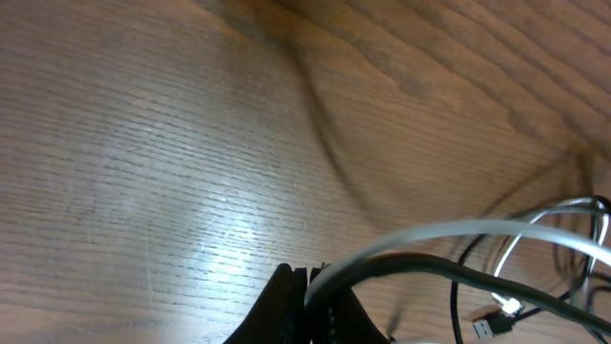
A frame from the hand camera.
Along the camera's viewing axis, pixel (158,28) is 5 inches out.
Measured from the camera, pixel (23,302) is 7 inches away.
Pixel (95,71) lies at roughly 5 inches from the camera.
The depth of pixel (269,122) is 6 inches.
Seen from the camera, of pixel (48,124) and pixel (137,245) the further one is pixel (137,245).
